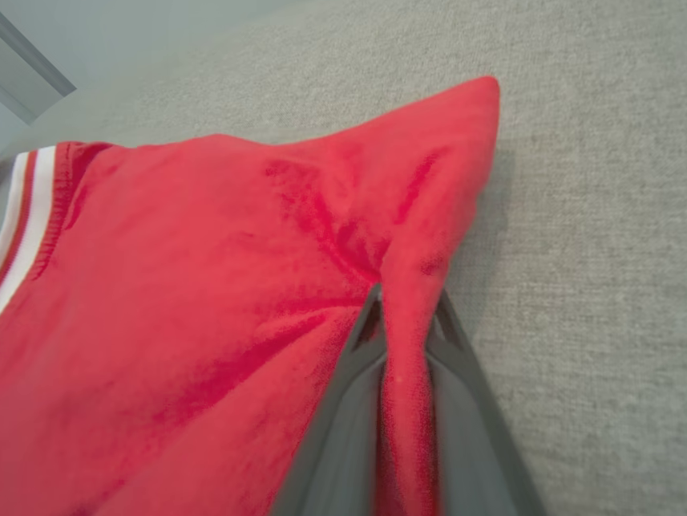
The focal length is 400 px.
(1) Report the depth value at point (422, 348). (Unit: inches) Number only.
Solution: 3.1
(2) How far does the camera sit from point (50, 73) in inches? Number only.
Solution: 36.1
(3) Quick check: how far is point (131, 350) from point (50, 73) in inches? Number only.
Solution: 42.1
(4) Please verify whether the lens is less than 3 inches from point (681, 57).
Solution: no
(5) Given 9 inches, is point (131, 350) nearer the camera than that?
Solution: yes
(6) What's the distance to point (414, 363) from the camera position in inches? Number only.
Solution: 3.0
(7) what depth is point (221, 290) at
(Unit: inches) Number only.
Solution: 4.8
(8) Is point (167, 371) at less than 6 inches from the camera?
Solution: yes
